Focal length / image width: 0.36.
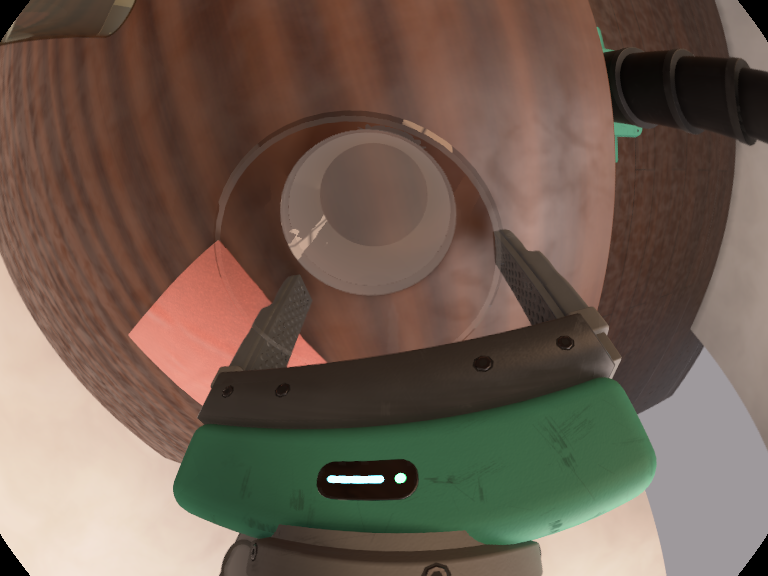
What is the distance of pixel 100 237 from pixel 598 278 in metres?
0.442

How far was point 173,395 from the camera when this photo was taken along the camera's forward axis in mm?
300

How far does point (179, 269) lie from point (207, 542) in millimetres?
1342

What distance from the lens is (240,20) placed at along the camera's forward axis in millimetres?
85

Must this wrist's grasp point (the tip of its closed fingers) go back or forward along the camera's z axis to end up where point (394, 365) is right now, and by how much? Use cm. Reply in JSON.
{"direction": "back", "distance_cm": 8.8}

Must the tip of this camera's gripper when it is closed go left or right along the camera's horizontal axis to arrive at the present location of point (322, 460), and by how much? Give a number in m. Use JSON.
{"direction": "left", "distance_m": 0.019}

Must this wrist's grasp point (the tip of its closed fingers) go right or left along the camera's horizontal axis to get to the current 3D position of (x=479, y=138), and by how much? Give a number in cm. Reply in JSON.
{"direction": "right", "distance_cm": 4.4}

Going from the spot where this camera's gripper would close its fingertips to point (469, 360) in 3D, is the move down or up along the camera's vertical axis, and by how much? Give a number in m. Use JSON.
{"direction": "down", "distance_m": 0.028}

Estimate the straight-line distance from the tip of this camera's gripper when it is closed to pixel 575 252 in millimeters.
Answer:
127

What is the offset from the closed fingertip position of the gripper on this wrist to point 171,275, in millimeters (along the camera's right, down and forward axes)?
(-184, 1, 30)

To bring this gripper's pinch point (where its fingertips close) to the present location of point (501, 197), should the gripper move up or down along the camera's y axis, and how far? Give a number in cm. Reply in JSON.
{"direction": "up", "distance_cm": 4.1}

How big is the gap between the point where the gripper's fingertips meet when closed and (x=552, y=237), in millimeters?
105

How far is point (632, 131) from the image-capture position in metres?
0.456

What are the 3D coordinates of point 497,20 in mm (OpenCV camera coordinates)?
(59, -139, 85)

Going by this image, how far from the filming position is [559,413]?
4.0 centimetres

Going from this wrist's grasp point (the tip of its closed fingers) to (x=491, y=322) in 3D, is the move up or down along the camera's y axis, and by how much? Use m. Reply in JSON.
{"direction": "down", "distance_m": 0.037}

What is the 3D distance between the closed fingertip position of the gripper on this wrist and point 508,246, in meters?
0.062

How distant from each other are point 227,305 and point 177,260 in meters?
0.056

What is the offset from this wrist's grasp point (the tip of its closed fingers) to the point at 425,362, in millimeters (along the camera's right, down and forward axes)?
(3, 29, -90)

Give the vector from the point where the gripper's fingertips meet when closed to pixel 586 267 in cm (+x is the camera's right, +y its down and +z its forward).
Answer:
(14.2, -0.4, 1.1)
